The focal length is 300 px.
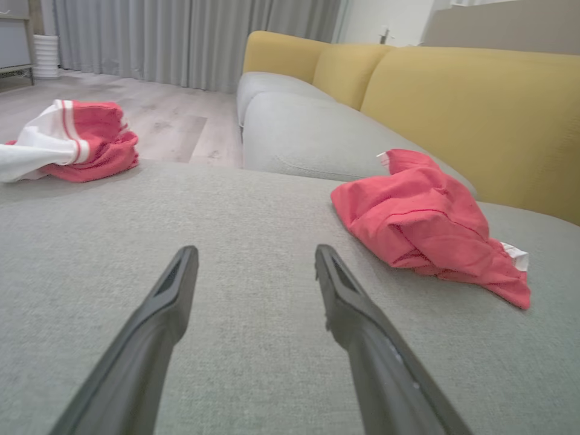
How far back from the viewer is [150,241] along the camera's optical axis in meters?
0.257

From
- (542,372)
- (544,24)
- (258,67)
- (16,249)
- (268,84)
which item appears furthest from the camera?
(258,67)

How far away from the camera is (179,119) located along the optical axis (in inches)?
82.16

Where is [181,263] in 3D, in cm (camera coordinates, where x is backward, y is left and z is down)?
(-9.0, 3.4, 1.4)

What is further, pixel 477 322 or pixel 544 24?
pixel 544 24

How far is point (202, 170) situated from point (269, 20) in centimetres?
349.3

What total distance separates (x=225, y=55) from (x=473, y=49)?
2937mm

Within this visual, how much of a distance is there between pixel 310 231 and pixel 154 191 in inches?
7.50

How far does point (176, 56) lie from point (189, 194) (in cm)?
358.0

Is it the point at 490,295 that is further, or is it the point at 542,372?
the point at 490,295

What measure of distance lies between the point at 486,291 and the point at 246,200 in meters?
0.265

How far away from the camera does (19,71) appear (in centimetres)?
232.0

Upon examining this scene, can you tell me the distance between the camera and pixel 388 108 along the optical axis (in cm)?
138.4

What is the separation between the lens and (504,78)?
0.836 metres

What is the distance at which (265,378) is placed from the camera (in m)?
0.180

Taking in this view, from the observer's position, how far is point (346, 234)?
1.090 ft

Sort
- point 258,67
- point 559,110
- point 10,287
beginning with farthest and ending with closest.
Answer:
1. point 258,67
2. point 559,110
3. point 10,287

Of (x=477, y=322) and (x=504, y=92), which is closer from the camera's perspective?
(x=477, y=322)

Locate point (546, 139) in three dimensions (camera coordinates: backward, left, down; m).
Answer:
(-0.707, -0.568, -0.174)

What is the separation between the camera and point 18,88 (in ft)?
6.678

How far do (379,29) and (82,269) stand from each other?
8.683 feet

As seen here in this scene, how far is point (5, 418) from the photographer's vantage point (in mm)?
128

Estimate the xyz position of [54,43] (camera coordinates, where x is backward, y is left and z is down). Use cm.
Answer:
(-239.6, 209.2, -156.3)
